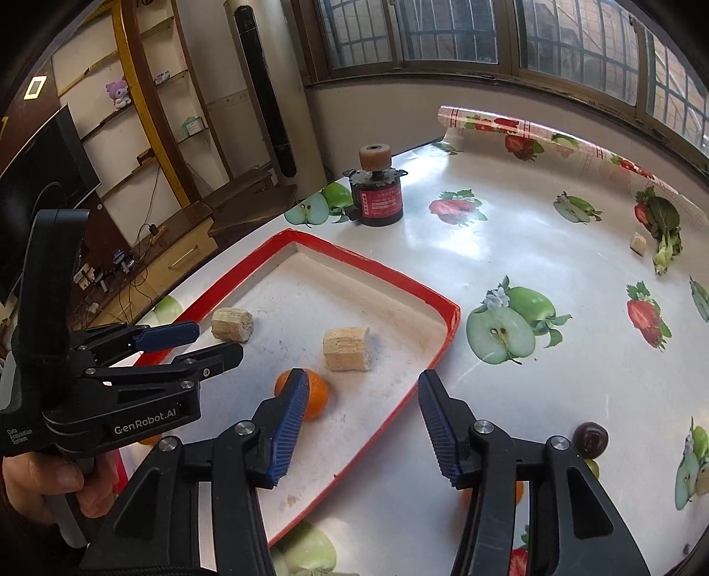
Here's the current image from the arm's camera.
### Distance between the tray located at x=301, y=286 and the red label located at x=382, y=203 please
12.6 cm

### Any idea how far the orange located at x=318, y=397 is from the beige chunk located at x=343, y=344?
3.9 cm

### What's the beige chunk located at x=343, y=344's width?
3.0 cm

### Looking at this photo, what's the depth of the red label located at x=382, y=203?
28.3 cm

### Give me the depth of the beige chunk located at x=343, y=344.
18.0 cm

